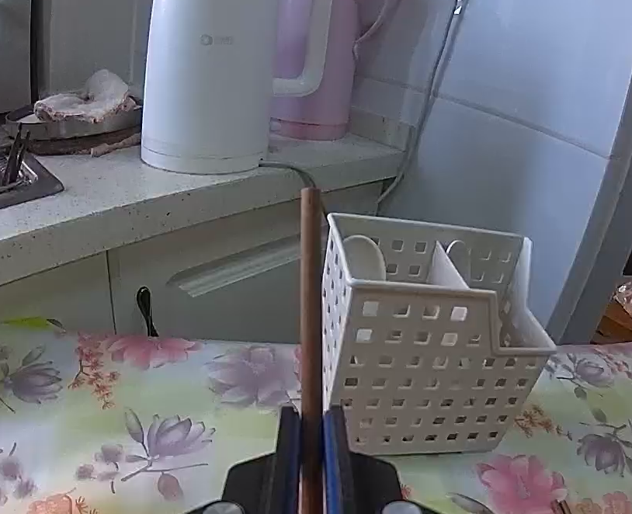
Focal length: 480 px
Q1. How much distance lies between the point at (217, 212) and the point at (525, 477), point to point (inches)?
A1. approximately 15.3 inches

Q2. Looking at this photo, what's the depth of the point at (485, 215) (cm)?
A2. approximately 65.6 centimetres

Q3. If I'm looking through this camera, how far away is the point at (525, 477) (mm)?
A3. approximately 314 millimetres

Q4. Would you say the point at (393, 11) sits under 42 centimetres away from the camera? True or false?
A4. false

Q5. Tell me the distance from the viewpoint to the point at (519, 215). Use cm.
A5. approximately 61.8 centimetres

